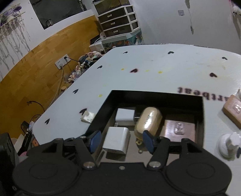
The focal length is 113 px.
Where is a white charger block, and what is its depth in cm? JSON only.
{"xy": [116, 141], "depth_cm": 20.5}
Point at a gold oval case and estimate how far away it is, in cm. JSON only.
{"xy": [149, 120], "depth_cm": 19.9}
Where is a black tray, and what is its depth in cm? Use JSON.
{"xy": [99, 116], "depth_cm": 22.4}
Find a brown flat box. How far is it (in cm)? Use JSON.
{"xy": [179, 129], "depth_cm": 18.8}
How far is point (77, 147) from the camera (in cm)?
7.5
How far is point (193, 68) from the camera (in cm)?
30.9
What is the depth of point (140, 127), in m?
0.20
